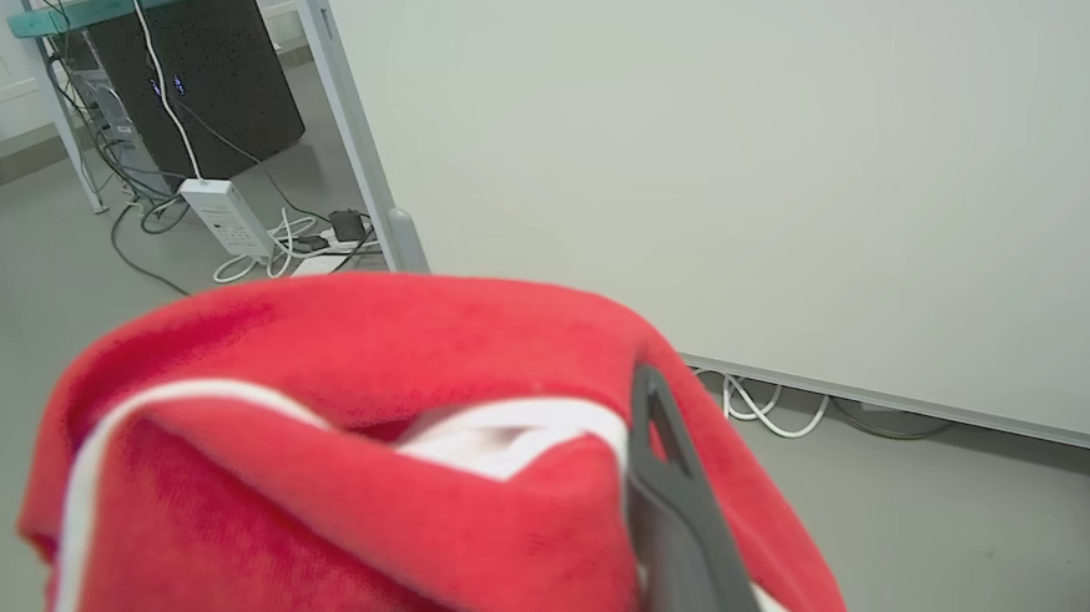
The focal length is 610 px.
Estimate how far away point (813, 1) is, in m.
0.513
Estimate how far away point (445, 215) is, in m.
0.852
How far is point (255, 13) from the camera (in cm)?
181.3
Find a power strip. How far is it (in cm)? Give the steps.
Location: (213, 198)
Endpoints: (199, 179), (263, 261)
Apparent size = sqrt((263 - 199)^2 + (261 - 179)^2) = 104 px
True size ≈ 20.3 cm
Distance from the camera = focal length * true size / apparent size = 610 * 20.3 / 104 = 119.1 cm
